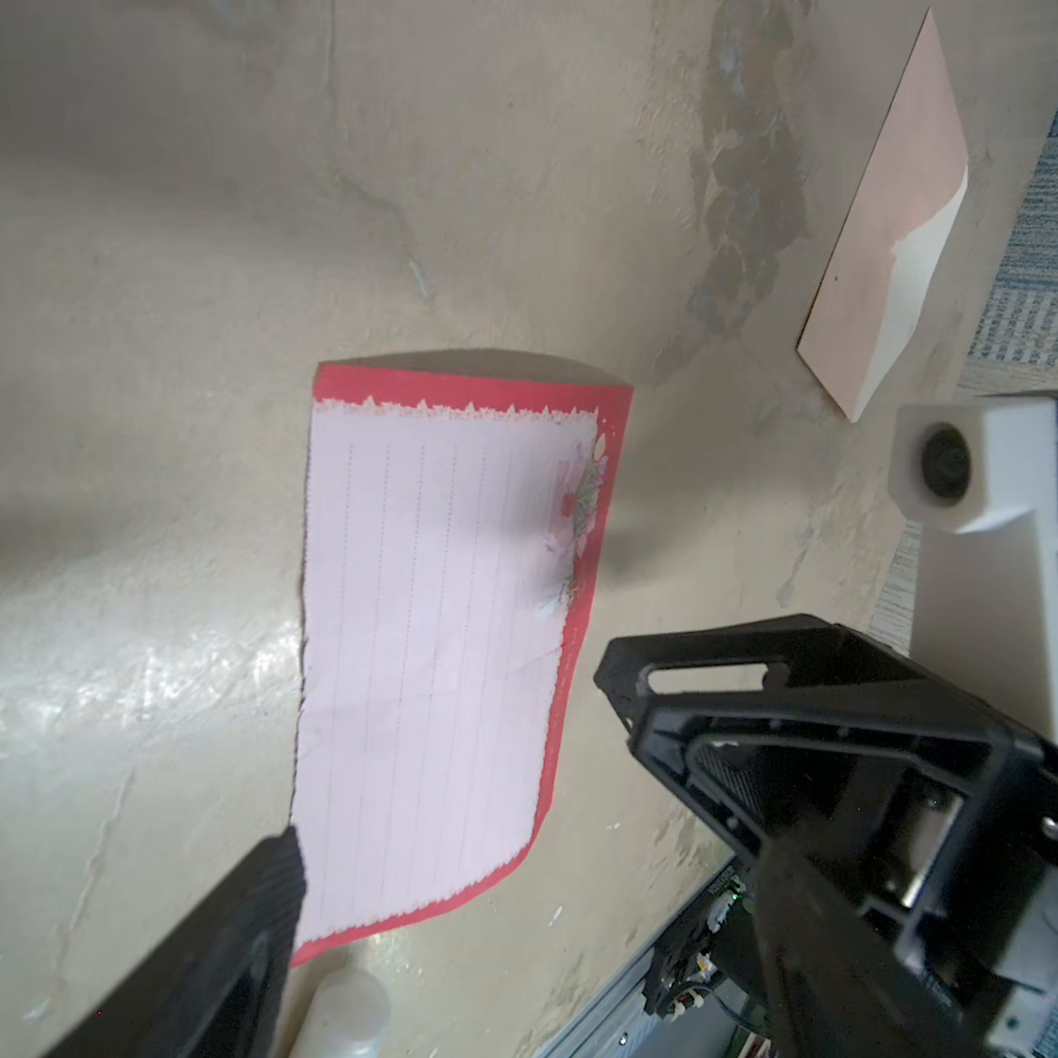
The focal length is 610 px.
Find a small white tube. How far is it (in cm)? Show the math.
Pixel: (355, 999)
Opposite edges: (304, 1021), (379, 1050)
Apparent size = √((379 - 304)² + (1050 - 1021)²) = 80 px
Physical size ≈ 2.5 cm
Depth = focal length × physical size / apparent size = 610 × 2.5 / 80 = 19.1 cm
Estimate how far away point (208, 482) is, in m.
0.124
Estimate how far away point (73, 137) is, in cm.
9.4
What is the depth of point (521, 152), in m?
0.153
